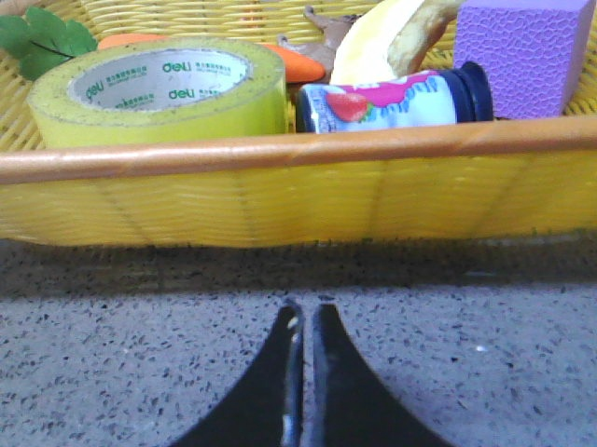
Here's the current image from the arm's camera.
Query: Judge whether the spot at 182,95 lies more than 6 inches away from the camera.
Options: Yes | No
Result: Yes
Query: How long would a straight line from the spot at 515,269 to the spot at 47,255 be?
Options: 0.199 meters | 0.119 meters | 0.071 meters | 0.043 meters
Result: 0.199 meters
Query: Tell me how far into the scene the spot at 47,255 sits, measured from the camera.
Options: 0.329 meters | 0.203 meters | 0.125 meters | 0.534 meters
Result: 0.203 meters
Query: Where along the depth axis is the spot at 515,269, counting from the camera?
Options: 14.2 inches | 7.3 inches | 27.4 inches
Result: 7.3 inches
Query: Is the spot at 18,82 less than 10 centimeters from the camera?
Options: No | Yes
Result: No
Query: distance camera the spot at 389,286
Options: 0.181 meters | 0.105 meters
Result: 0.181 meters
